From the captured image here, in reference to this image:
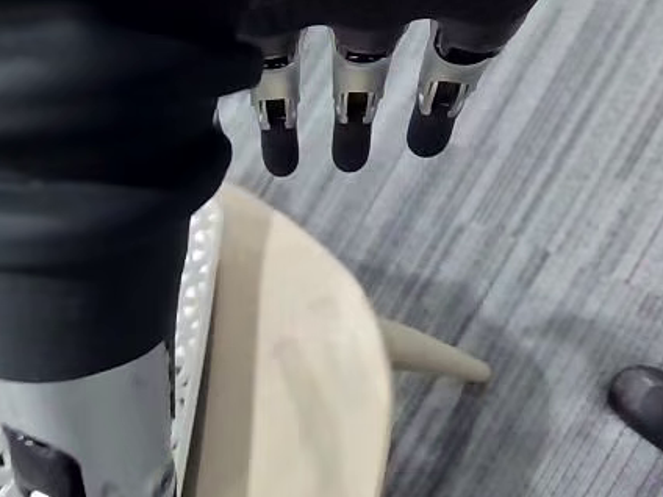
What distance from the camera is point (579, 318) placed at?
0.545 meters

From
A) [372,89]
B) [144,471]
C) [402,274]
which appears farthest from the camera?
[402,274]

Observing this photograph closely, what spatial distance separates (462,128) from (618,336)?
1.006 ft

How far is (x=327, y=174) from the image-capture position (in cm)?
69.9

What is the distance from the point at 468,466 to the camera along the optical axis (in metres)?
0.538

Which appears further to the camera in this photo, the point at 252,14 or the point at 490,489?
the point at 490,489

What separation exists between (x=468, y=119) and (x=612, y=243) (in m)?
0.229

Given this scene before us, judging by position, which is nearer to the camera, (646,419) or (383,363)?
(383,363)

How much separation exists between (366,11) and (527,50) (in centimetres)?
65.6

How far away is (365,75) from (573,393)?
0.500 meters

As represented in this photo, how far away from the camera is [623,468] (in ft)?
1.638

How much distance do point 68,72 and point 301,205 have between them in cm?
66.2

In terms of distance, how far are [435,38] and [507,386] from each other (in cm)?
50.7

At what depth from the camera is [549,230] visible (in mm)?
578

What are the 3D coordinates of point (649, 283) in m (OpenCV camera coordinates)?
(0.336, 0.038, 0.536)

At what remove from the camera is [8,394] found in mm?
57

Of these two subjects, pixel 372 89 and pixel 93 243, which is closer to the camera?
pixel 93 243

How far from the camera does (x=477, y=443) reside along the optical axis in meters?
0.542

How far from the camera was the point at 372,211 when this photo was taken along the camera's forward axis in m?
0.657

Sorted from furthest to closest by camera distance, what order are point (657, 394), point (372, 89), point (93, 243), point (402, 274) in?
point (402, 274)
point (657, 394)
point (372, 89)
point (93, 243)

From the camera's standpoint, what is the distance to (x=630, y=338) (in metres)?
0.527

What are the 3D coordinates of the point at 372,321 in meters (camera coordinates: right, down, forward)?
(0.015, 0.027, 0.176)

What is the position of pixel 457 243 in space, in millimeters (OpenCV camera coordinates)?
(155, -7, 608)
